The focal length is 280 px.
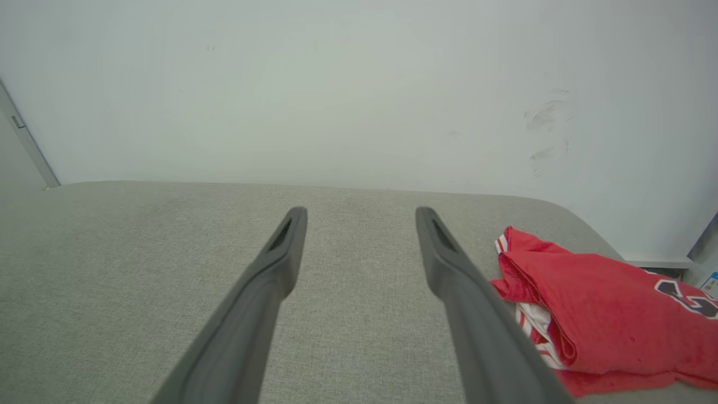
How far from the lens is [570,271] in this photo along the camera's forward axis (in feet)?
0.904

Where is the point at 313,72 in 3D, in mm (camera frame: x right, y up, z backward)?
(-98, 276, -602)

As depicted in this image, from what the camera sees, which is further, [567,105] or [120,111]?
[120,111]

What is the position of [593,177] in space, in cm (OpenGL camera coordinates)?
(57.5, 4.8, -64.8)

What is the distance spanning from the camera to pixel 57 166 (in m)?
0.809

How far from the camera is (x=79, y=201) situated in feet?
1.601

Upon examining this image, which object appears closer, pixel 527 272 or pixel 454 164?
pixel 527 272

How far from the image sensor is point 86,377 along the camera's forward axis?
0.221 meters

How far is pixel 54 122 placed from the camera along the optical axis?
0.731 m

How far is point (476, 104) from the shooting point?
0.599 m

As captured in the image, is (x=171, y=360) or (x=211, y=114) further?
(x=211, y=114)

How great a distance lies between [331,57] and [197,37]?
0.985 ft

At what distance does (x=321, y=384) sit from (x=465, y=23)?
63.5 cm

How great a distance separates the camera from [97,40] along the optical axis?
2.005ft

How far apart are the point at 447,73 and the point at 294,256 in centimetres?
60.3

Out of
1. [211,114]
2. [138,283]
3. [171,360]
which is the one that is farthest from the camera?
[211,114]

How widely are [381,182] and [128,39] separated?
68.2 centimetres

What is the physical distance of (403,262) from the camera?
0.334 metres

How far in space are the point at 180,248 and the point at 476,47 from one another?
2.084ft

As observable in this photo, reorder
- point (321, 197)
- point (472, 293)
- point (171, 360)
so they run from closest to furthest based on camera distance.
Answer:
point (472, 293), point (171, 360), point (321, 197)

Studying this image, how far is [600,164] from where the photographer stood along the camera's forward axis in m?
0.631

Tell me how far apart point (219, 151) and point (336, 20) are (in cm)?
43.4

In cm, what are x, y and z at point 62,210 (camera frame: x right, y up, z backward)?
(-52.3, -2.4, -45.9)
